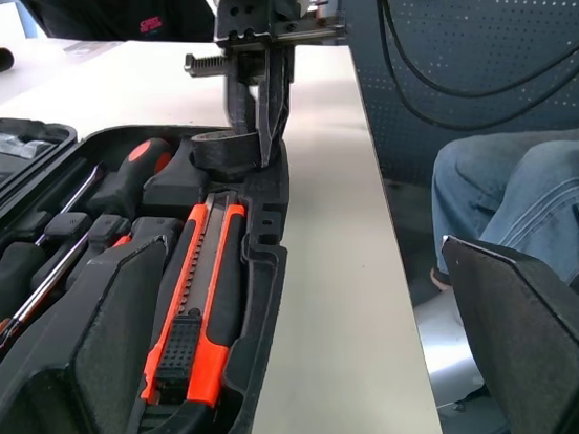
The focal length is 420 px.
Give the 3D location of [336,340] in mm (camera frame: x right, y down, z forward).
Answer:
(20, 53, 177)

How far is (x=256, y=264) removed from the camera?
17.7 centimetres

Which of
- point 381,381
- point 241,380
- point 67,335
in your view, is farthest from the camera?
point 381,381

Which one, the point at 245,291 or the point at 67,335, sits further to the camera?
the point at 245,291

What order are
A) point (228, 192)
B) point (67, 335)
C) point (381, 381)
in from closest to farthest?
point (67, 335) → point (381, 381) → point (228, 192)

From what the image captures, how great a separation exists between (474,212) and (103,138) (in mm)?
852

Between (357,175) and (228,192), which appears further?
(357,175)

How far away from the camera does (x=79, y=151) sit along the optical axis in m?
0.266

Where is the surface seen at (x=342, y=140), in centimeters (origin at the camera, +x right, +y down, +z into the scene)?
(4.6, -6.6, 36.4)

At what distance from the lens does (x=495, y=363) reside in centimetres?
8.1

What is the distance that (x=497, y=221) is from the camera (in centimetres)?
81.6

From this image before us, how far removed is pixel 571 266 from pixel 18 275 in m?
0.819

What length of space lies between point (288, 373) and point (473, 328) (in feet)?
0.294

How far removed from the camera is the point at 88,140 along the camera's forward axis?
0.909 feet

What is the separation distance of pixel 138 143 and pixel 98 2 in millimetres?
953

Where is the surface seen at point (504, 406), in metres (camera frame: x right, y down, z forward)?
(0.040, 0.036, 0.078)

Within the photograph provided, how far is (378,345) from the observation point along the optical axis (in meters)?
0.175

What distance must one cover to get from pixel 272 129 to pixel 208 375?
6.25 inches

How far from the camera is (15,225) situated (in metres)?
0.198

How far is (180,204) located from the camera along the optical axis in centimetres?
22.8

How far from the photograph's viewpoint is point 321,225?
9.81 inches

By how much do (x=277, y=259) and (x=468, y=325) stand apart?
9.2cm

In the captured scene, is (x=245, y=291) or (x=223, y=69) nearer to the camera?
(x=245, y=291)
